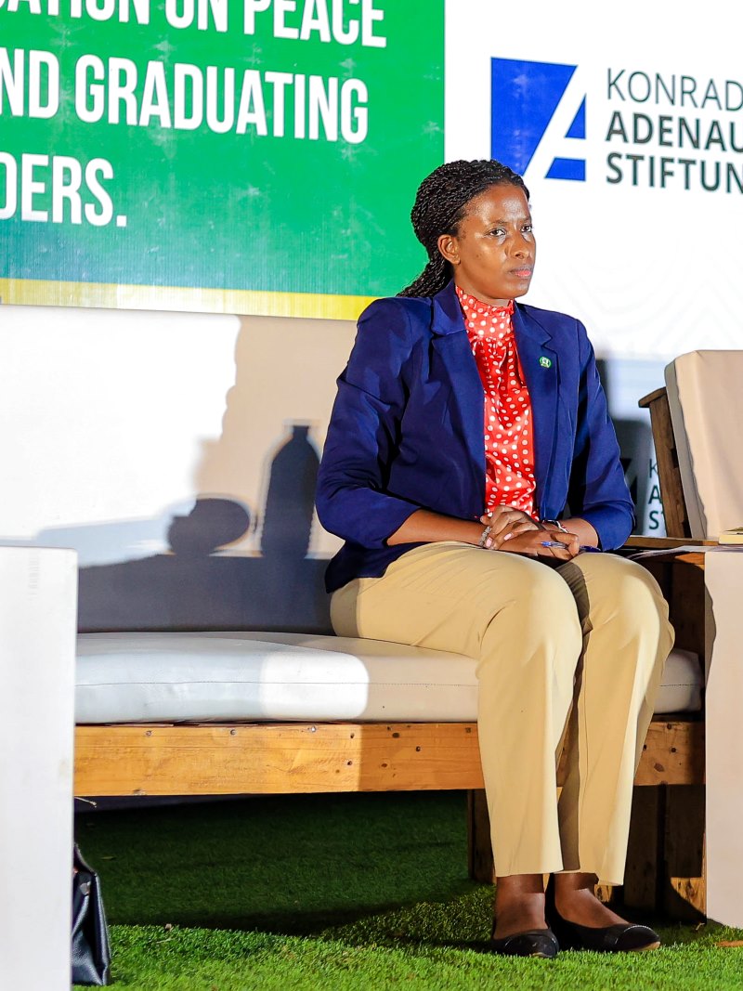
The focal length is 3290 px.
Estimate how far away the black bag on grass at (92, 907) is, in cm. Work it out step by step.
Edge pixels: (78, 844), (78, 985)
True span ≈ 18.5 cm
Apparent span = 985 - 844 = 141 px
Depth = focal length × true span / apparent span = 3290 × 18.5 / 141 = 431.7 cm
